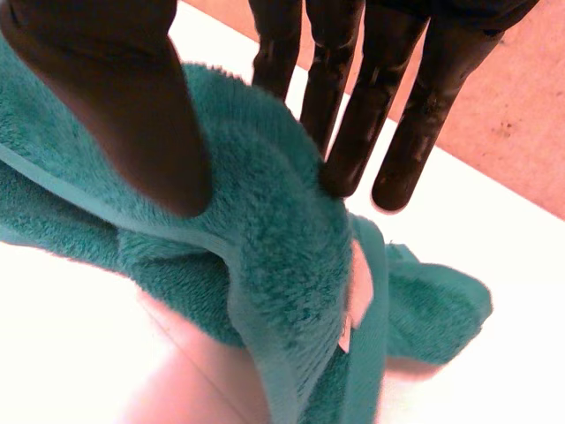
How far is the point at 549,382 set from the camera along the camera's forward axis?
1.028 feet

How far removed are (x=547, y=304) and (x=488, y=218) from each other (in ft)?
0.413

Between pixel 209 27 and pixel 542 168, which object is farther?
pixel 209 27

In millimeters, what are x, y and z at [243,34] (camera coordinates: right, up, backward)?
(-77, 372, -736)

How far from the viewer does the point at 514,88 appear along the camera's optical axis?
49.3 centimetres

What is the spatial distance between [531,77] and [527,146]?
0.096 meters

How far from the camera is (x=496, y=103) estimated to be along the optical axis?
0.510 m

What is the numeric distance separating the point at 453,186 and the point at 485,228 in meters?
0.075

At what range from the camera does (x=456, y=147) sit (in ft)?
1.837

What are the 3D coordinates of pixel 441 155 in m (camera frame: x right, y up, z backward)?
(0.259, 0.086, -0.553)

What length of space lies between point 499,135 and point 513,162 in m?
0.046

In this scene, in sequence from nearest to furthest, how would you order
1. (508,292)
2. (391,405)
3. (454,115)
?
(391,405), (508,292), (454,115)

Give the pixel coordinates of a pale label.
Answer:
(357,283)

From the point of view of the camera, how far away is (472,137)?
0.542 m

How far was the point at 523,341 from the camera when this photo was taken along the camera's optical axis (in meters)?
0.338

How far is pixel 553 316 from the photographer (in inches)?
14.47

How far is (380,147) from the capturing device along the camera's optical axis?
0.522 m

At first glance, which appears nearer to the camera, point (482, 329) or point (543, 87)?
point (482, 329)
